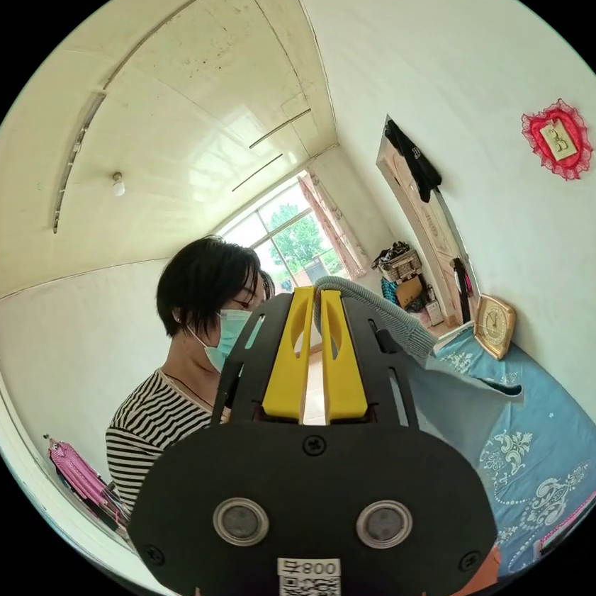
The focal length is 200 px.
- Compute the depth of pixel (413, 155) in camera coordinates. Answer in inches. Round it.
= 40
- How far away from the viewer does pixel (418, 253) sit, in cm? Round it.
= 222
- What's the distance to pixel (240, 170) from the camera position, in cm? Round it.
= 249
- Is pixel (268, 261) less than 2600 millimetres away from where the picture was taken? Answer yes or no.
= No.
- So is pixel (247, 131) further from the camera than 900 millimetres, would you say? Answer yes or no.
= Yes.
